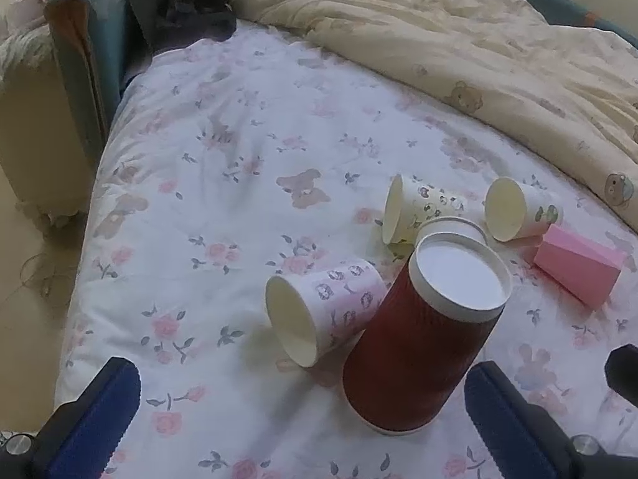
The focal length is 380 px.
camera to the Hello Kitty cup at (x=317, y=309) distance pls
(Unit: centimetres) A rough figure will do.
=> Its depth is about 24cm.
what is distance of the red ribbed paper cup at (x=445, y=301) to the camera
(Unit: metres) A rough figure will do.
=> 0.18m, roughly.
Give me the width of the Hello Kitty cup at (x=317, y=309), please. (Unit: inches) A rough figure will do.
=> About 2in across.
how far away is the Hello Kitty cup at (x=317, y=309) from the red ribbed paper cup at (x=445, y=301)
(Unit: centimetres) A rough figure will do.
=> Approximately 9cm.
